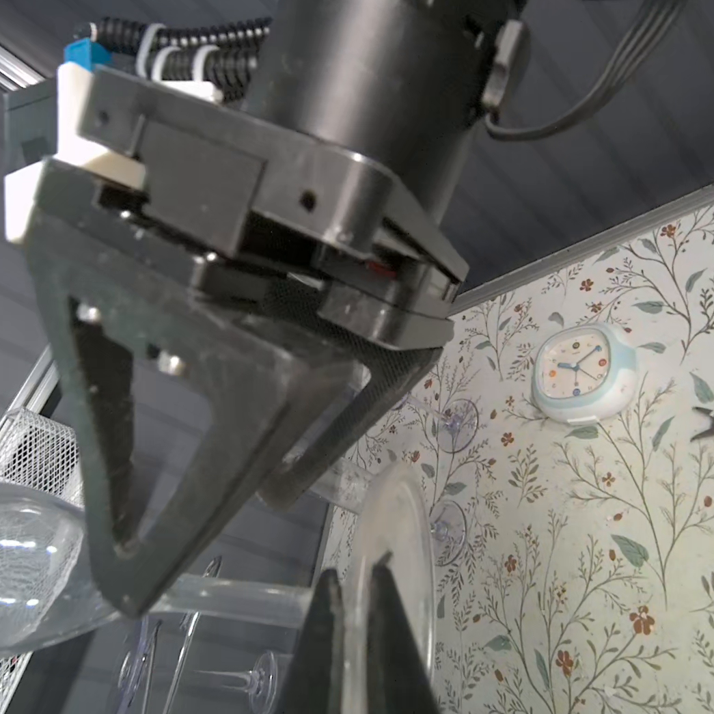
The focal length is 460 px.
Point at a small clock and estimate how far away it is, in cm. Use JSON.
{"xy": [587, 378], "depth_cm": 46.7}
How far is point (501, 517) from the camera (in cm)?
50.6
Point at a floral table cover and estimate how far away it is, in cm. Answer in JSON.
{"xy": [655, 602], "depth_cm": 36.7}
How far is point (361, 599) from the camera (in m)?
0.083
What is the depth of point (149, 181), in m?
0.091
